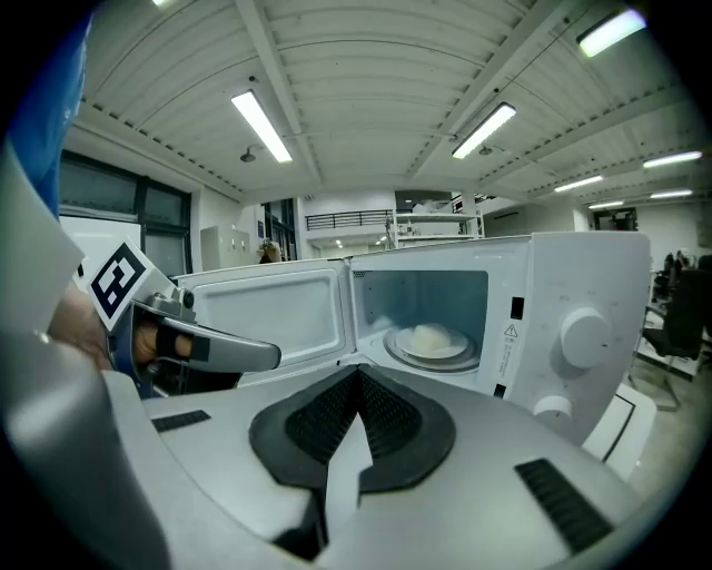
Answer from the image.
Q: Tell me the distance from the viewpoint to the white dish seen at x=454, y=350. Measure in mm. Reply in plain English.
A: 282 millimeters or so.
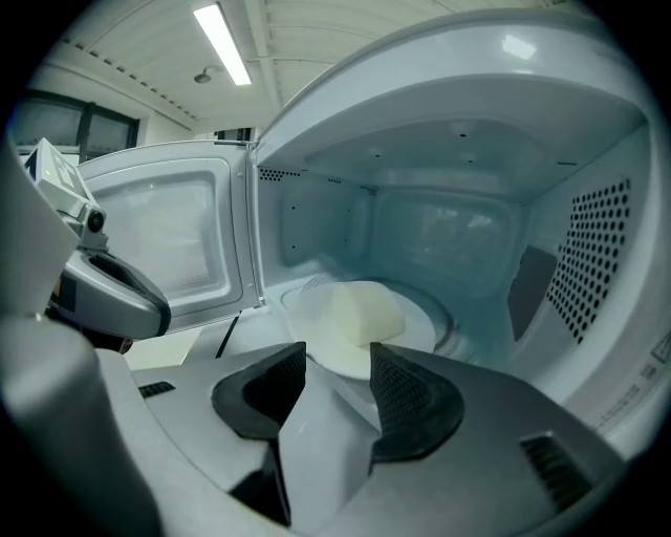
Q: Tell me the distance from the viewpoint to point x=470, y=172. Measure in mm. Reply in plain English.
A: 153 millimeters or so.
